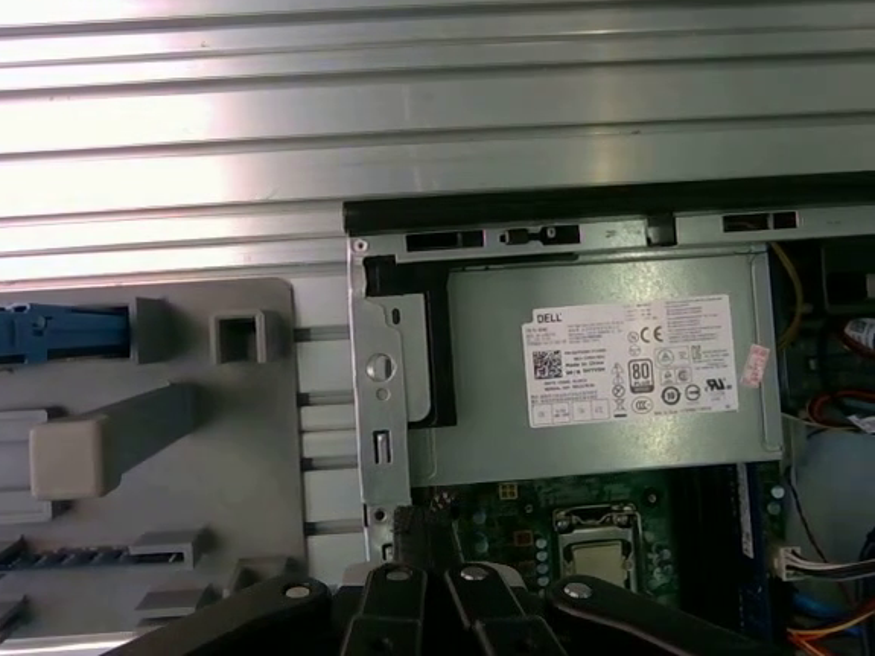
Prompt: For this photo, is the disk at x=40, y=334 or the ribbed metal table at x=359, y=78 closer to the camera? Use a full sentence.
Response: Of the disk at x=40, y=334 and the ribbed metal table at x=359, y=78, the camera is closer to the disk.

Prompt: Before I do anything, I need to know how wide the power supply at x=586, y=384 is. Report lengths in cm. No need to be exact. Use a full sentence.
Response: For the power supply at x=586, y=384, the width is 8 cm.

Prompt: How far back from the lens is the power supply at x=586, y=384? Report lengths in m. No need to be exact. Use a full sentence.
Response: The camera is separated from the power supply at x=586, y=384 by 0.22 m.

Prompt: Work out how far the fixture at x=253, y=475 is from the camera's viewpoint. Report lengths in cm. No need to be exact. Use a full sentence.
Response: Relative to the camera, the fixture at x=253, y=475 sits at a depth of 36 cm.

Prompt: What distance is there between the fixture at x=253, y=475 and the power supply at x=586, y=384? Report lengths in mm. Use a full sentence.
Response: distance from the fixture at x=253, y=475 to the power supply at x=586, y=384 is roughly 226 mm

